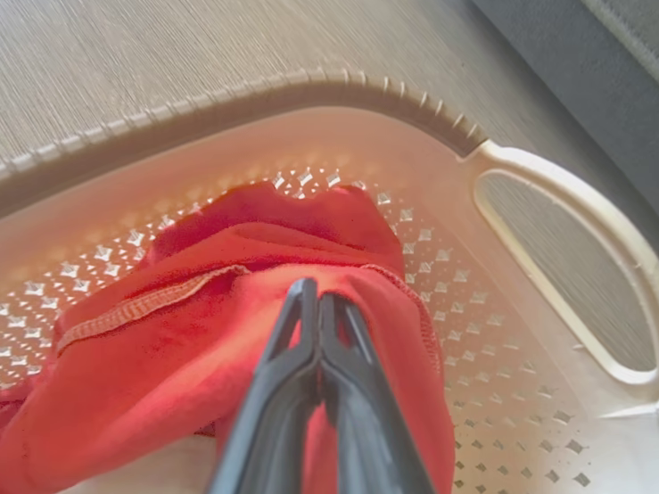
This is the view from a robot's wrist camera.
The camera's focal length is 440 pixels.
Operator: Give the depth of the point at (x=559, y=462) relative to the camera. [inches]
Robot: 7.3 inches
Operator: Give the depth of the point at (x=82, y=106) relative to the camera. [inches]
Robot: 11.6 inches
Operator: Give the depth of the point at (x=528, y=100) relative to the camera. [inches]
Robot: 16.9 inches
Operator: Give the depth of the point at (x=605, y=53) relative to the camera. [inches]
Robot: 11.6 inches
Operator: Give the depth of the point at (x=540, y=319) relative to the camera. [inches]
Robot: 6.7 inches
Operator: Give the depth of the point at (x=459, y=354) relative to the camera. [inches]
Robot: 8.3 inches
